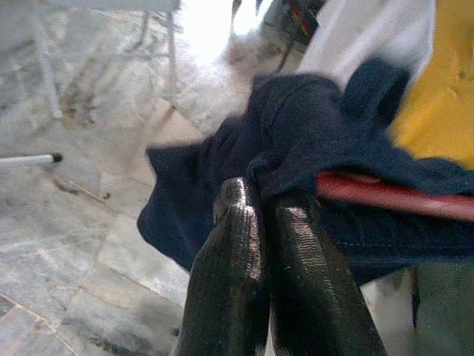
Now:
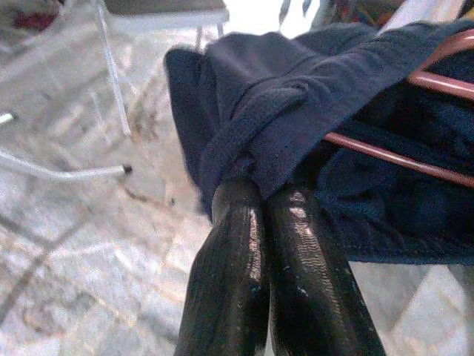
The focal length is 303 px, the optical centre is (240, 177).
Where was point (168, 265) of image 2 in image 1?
[100, 265]
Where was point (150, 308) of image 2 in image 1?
[77, 312]
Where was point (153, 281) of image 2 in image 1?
[82, 282]
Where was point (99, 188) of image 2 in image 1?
[21, 178]
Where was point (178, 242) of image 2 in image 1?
[112, 240]
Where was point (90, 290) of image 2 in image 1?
[5, 293]
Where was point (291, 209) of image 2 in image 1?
on the gripper
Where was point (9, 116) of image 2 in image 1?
out of view
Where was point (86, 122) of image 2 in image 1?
[7, 99]
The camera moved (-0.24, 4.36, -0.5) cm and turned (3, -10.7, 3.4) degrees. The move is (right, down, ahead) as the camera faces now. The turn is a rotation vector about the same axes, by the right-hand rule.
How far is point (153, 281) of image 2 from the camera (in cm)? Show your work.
Same point in image 1: (82, 282)
Lens distortion: small
Without the rotation = (82, 282) rotated by (-3, 10.7, -3.4) degrees = (152, 299)
Shift in y = 299 - 281 = 18 px
Pixels from centre = 299 - 177 = 122 px
Depth = (focal length * move down - pixels from centre * move ahead) / shift = (303 * 4.36 - 122 * (-0.5)) / 18 = (1321.08 - (-61)) / 18 = 1382.08 / 18 = 76.8 cm
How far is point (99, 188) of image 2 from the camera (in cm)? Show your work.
Same point in image 1: (21, 178)
Lens distortion: small
Without the rotation = (21, 178) rotated by (-3, 10.7, -3.4) degrees = (98, 203)
Shift in y = 203 - 188 = 15 px
Pixels from centre = 203 - 177 = 26 px
Depth = (focal length * move down - pixels from centre * move ahead) / shift = (303 * 4.36 - 26 * (-0.5)) / 15 = (1321.08 - (-13)) / 15 = 1334.08 / 15 = 88.9 cm
